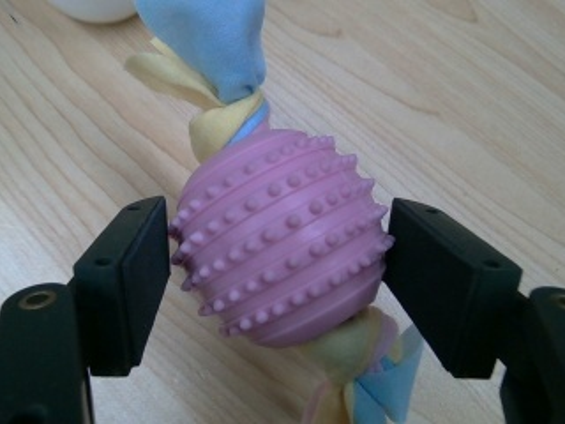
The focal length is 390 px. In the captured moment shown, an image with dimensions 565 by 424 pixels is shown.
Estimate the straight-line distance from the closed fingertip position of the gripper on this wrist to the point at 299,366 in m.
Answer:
0.076

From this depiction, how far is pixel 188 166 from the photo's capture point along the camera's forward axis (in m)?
0.175

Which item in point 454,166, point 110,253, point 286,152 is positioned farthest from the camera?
point 454,166

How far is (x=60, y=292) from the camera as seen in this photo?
0.065 m

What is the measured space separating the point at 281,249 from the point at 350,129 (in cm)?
12.4

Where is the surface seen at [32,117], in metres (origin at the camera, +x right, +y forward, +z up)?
(-0.118, 0.169, 0.045)

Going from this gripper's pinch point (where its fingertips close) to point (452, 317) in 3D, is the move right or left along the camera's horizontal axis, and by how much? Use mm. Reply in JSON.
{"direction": "right", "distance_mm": 34}

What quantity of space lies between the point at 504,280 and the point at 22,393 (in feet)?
0.254

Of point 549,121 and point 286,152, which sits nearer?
point 286,152

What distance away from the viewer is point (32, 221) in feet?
0.520

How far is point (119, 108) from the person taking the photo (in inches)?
6.96

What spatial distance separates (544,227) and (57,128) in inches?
9.26

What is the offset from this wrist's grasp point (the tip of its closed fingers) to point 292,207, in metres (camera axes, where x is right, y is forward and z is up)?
(0.004, -0.028, 0.007)

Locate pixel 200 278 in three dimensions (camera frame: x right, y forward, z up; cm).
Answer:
(-1.9, 8.8, -1.5)

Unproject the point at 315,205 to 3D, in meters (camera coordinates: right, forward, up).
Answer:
(0.007, 0.084, 0.001)

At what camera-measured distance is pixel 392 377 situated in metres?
0.105

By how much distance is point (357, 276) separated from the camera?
0.088 m

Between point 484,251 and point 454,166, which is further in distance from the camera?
point 454,166

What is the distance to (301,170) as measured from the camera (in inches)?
3.47

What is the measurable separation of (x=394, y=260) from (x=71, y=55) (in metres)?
0.179

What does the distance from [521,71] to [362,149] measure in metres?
0.101

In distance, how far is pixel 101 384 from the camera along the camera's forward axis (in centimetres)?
14.8

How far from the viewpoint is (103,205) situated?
16.5cm

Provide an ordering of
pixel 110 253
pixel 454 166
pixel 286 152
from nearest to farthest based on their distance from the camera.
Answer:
pixel 110 253, pixel 286 152, pixel 454 166

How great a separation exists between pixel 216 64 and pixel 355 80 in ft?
0.391

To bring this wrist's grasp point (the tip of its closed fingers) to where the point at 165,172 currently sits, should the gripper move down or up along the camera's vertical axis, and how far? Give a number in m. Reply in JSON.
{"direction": "up", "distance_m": 0.025}
